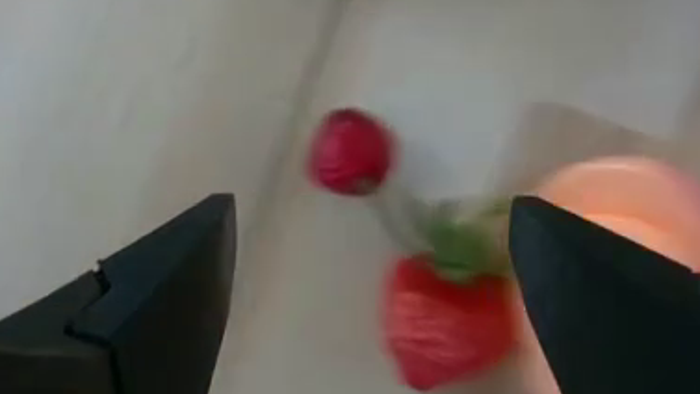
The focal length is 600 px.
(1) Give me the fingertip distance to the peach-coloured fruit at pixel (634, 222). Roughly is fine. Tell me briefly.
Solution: Approximately 62 mm.
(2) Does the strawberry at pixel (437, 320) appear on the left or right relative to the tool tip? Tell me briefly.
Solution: From what I can see, right.
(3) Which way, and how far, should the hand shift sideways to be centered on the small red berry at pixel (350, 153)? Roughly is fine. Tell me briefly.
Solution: 3 mm left to line up with the small red berry at pixel (350, 153).
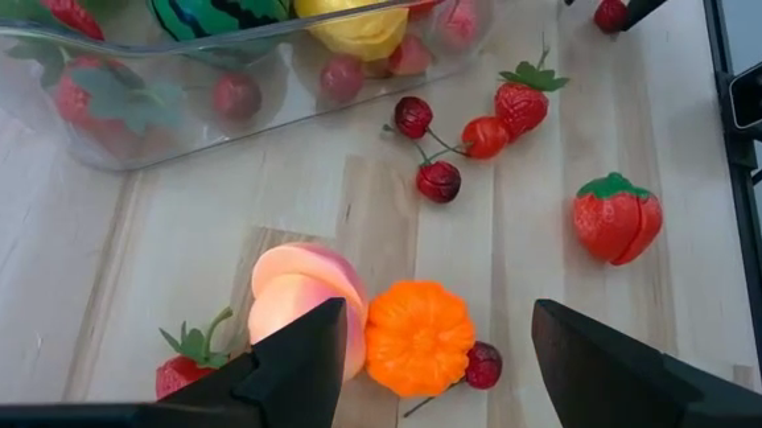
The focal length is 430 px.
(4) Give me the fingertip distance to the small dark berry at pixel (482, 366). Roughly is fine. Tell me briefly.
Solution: Approximately 102 mm.
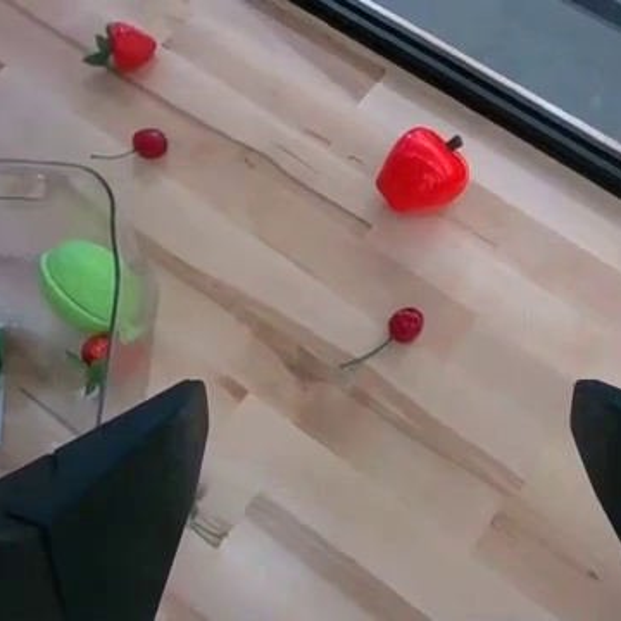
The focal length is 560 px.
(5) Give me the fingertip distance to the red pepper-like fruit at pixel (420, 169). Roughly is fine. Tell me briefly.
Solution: Approximately 284 mm.
